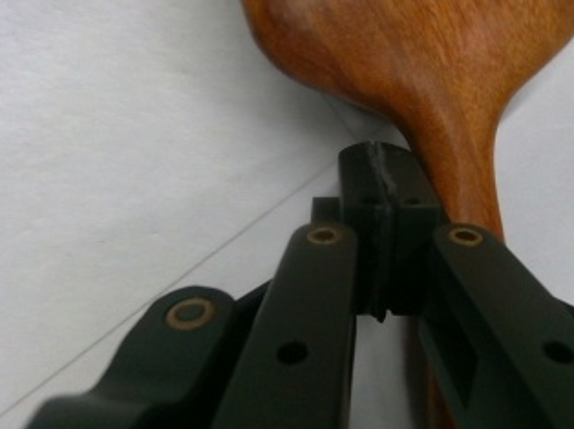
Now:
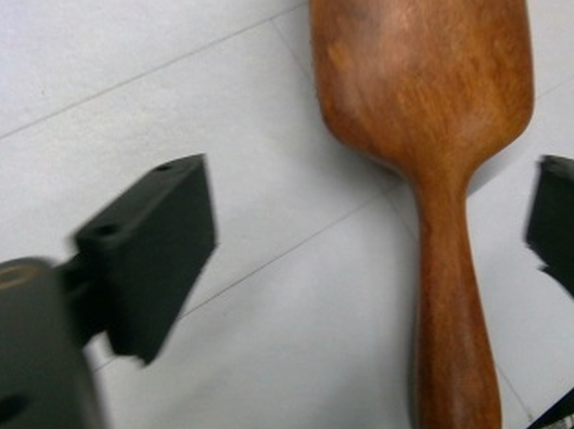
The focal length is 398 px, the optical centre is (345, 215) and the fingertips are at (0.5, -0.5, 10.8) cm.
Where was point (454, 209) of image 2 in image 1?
[478, 170]
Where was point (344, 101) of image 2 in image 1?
out of view
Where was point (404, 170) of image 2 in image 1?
[398, 114]
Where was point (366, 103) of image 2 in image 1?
[324, 0]
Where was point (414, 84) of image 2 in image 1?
out of view
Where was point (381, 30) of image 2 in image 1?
out of view
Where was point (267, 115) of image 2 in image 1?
[169, 35]
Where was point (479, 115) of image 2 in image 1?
[517, 9]
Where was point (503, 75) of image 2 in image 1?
out of view
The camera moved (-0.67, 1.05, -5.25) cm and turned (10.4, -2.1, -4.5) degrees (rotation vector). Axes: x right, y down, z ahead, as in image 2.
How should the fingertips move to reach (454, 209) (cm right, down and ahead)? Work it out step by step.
Match in image 1: (478, 170)
Lens distortion: small
Corrected for the turn = (478, 170) rotated by (-10.4, 2.1, 4.5) degrees = (495, 254)
Parallax in y = 254 - 209 = 45 px
Pixels from centre = 254 - 215 = 39 px
Depth = (focal length * move down - pixels from centre * move ahead) / parallax = (398 * 1.05 - 39 * (-5.25)) / 45 = (417.9 - (-204.75)) / 45 = 622.65 / 45 = 13.8 cm
Right of the camera = (x - centre x) * depth / focal length = (454 - 345) * 13.8 / 398 = 3.8 cm
Down from the camera = (y - centre y) * depth / focal length = (209 - 215) * 13.8 / 398 = -0.2 cm
From the fingertips = (right, down, depth) - fingertips = (3.8, -0.2, 13.8) - (0.5, -0.5, 10.8) = (3.3, 0.3, 3.0) cm
Between the fingers? no
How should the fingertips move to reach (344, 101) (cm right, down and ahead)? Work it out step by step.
Match in image 1: out of view, so can't triangulate
Depth by eye ≈ 13.4 cm
Right of the camera = (x - centre x) * depth / focal length = (344 - 345) * 13.4 / 398 = 0.0 cm
Down from the camera = (y - centre y) * depth / focal length = (101 - 215) * 13.4 / 398 = -3.8 cm
From the fingertips = (right, down, depth) - fingertips = (0.0, -3.8, 13.4) - (0.5, -0.5, 10.8) = (-0.5, -3.3, 2.6) cm
Between the fingers? no
